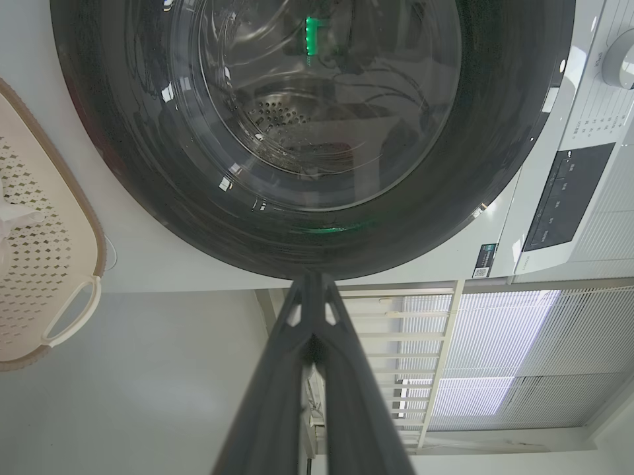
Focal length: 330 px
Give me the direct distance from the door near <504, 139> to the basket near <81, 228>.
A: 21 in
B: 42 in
A: 21 in
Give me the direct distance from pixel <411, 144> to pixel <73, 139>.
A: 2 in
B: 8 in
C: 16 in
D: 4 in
C: 16 in
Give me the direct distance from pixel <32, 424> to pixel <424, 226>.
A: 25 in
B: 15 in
A: 25 in
